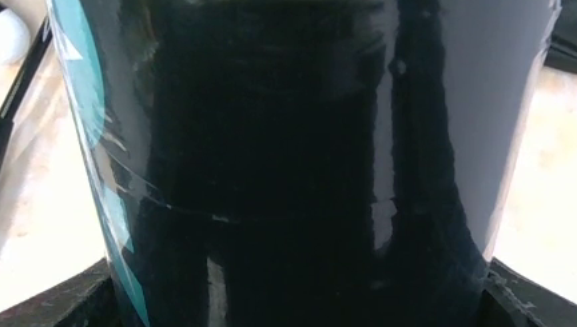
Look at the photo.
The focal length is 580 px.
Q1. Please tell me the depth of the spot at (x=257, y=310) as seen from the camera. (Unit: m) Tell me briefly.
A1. In camera coordinates, the spot at (x=257, y=310) has a depth of 0.075 m.

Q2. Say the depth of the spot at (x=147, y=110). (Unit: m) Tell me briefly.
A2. The spot at (x=147, y=110) appears at a camera distance of 0.064 m.

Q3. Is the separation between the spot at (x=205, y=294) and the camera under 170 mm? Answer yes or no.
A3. yes

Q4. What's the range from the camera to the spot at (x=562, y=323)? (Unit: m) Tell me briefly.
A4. In this image, the depth of the spot at (x=562, y=323) is roughly 0.084 m.

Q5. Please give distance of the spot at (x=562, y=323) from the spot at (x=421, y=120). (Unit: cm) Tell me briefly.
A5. Straight-line distance, the spot at (x=562, y=323) to the spot at (x=421, y=120): 4.4 cm.

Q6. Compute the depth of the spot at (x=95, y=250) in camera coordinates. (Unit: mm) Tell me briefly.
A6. The z-distance from the camera to the spot at (x=95, y=250) is 289 mm.

